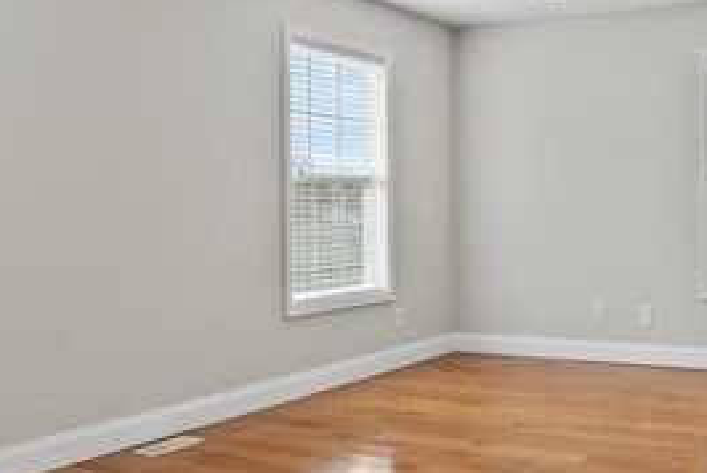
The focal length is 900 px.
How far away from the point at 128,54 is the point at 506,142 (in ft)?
9.98

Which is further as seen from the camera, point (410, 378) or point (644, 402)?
point (410, 378)

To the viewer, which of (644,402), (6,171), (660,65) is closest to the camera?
(6,171)

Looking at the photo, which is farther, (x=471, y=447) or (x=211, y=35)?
(x=211, y=35)

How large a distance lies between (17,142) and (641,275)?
13.0ft

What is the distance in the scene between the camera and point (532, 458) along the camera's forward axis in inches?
157

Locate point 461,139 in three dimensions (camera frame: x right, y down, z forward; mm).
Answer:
(839, -750, 6929)

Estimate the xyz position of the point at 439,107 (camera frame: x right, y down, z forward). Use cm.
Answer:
(66, -98, 681)

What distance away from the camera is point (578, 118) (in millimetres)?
6342

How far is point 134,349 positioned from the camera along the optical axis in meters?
4.64

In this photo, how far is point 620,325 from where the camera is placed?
6.22 meters

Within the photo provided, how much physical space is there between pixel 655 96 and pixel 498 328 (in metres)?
2.11

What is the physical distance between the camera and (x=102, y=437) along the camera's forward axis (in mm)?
4477

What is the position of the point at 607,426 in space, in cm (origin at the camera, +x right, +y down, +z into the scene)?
(129, 97, 446)

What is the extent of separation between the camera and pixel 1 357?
13.4 feet

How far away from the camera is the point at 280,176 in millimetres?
5414

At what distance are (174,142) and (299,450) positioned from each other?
1.66 metres

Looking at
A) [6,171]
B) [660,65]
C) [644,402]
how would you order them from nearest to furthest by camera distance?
[6,171] → [644,402] → [660,65]

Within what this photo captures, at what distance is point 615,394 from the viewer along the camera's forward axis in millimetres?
5187

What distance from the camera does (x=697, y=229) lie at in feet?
19.2

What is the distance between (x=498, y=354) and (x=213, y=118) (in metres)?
2.92

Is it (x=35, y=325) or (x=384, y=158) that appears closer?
(x=35, y=325)

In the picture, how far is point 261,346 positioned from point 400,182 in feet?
5.58
